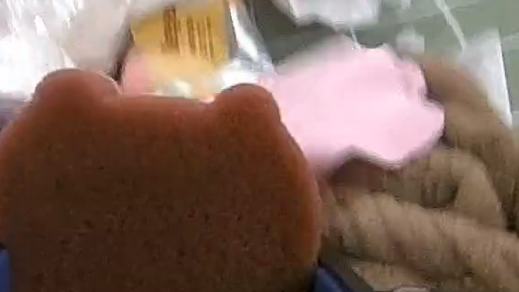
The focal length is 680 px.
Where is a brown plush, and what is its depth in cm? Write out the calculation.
Location: (157, 226)
Edges: (12, 258), (313, 267)
Apparent size = sqrt((313 - 12)^2 + (267 - 258)^2) = 301 px
Real size: about 5.4 cm
Distance = focal length * real size / apparent size = 680 * 5.4 / 301 = 12.2 cm
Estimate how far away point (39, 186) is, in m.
0.116
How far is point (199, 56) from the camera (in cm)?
29.9
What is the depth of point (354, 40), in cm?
31.1
